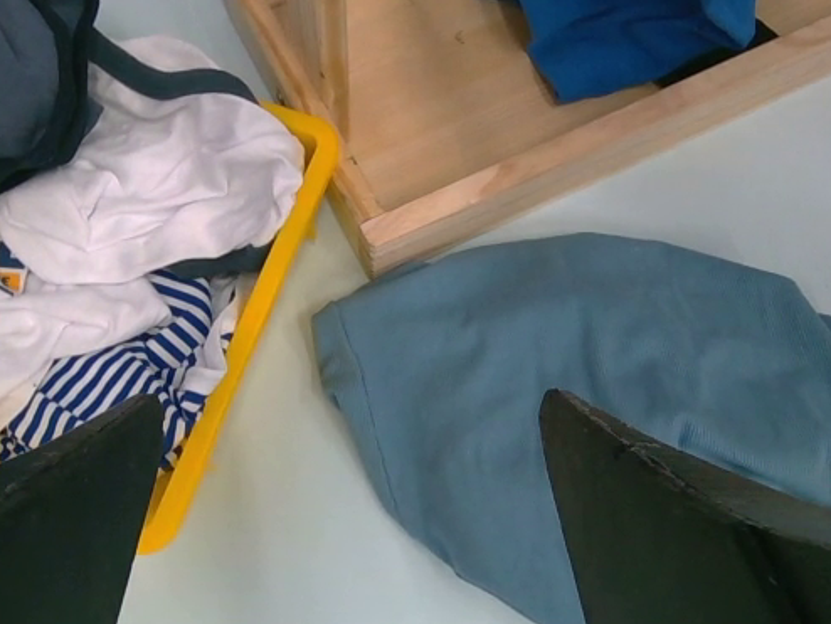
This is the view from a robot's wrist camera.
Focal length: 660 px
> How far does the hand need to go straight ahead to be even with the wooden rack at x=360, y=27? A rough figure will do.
377 mm
